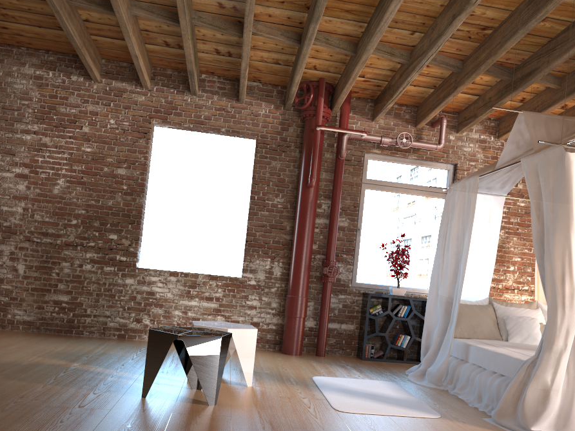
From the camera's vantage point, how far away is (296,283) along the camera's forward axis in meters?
6.94

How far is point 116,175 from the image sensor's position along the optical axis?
23.4ft

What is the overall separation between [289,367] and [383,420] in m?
2.10

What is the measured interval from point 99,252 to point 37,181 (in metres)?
1.11

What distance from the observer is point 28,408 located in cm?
350

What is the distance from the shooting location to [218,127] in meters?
7.33

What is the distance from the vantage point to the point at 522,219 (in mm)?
7645

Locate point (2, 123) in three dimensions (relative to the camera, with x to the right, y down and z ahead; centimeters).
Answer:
(-338, -108, 707)

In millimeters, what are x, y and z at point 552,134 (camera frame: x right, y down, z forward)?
(2267, -698, 4823)

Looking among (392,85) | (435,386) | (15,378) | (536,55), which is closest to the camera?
(15,378)

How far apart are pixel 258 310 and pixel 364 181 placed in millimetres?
2194

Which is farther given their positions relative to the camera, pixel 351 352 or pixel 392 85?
pixel 351 352

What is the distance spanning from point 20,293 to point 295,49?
4271 mm

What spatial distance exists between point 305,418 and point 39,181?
190 inches

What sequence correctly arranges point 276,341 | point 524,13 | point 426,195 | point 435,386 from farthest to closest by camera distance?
1. point 426,195
2. point 276,341
3. point 435,386
4. point 524,13

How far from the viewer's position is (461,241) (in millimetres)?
5713

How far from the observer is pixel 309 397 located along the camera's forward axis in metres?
4.49

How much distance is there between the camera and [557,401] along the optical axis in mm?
3751

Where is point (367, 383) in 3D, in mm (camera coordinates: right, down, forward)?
(769, 1606, 5312)

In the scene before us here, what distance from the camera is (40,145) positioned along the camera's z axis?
709 centimetres

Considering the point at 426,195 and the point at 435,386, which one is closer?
the point at 435,386

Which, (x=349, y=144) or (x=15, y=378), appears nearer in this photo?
(x=15, y=378)

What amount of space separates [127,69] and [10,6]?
144 cm
